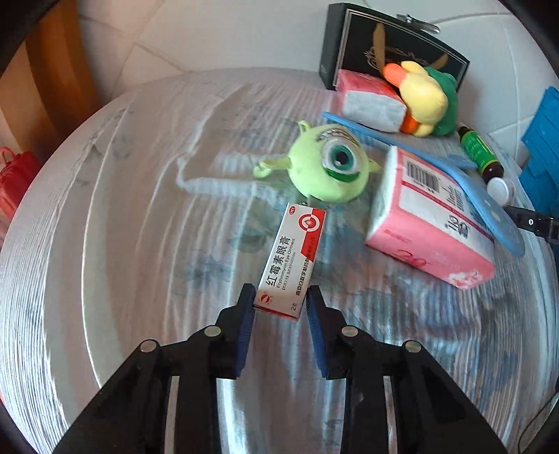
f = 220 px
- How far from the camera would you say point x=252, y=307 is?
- 103 mm
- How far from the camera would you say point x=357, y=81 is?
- 217 mm
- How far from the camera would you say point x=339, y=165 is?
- 141 mm
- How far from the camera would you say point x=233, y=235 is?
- 157 mm
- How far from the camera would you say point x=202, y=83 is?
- 316 mm
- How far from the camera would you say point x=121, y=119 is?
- 222 mm
